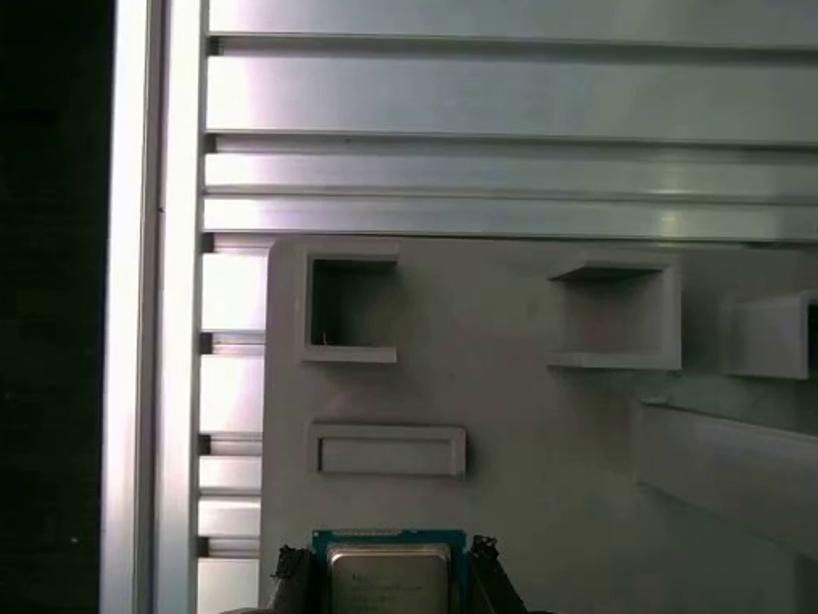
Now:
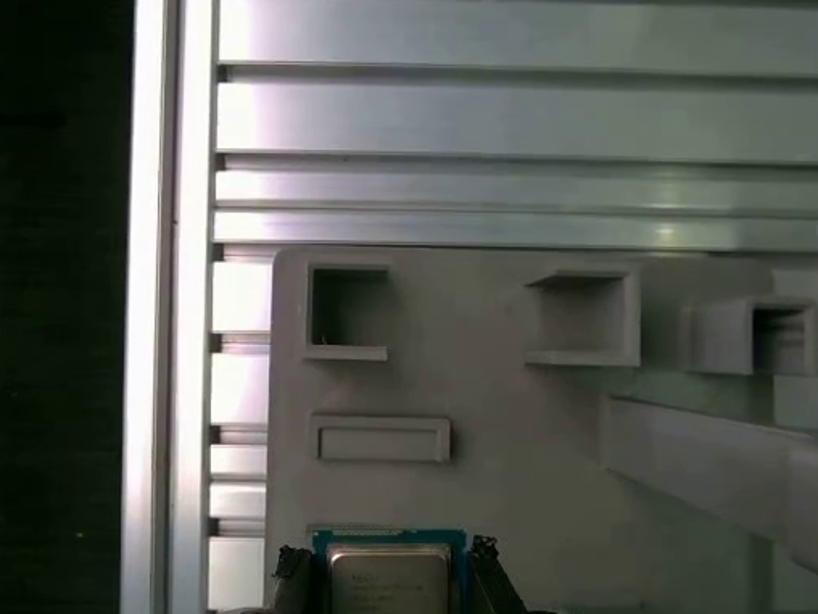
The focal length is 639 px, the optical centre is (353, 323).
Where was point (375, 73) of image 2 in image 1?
[382, 46]
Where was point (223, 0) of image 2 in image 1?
out of view
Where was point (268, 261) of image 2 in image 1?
[263, 253]
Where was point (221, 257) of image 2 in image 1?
[211, 248]
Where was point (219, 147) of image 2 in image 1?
[209, 127]
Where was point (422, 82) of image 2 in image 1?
[433, 56]
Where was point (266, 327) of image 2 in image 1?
[261, 326]
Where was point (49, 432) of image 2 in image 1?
[42, 435]
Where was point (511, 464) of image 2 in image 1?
[532, 478]
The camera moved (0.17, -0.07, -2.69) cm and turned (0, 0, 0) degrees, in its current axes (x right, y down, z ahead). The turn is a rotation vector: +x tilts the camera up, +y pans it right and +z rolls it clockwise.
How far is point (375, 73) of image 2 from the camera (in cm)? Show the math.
In image 1: (382, 46)
Lens distortion: small
With the camera's turn undone = (382, 46) rotated by (0, 0, 0) degrees = (382, 46)
Parallax in y = 46 - 73 = -27 px
Pixels from centre = 46 - 323 = -277 px
Depth = (focal length × move down - pixels from centre × move ahead) / parallax = (639 × (-0.07) - (-277) × (-2.69)) / (-27) = (-44.73 - 745.13) / (-27) = -789.86 / (-27) = 29.3 cm
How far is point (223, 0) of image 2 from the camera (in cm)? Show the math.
In image 1: out of view, so can't triangulate
Estimated depth ≈ 28.3 cm
